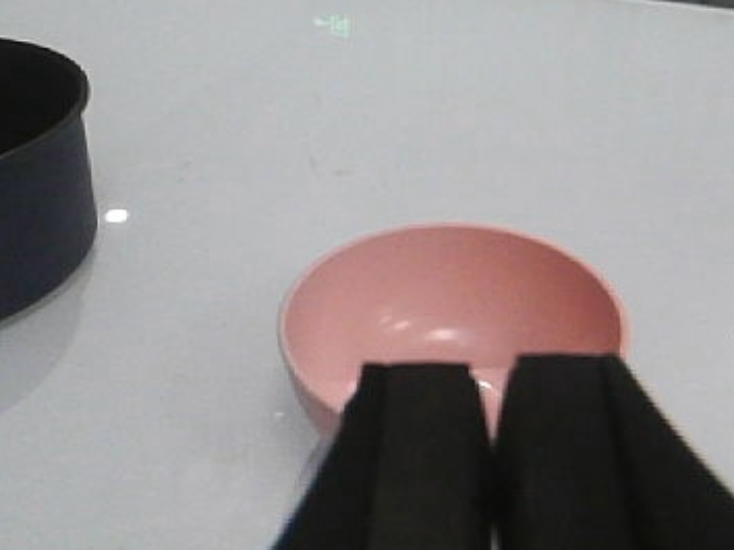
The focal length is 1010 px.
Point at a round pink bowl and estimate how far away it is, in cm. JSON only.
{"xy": [477, 295], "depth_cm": 45.1}
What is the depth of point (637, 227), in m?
0.56
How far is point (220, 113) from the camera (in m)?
0.68
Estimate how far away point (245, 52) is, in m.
0.77
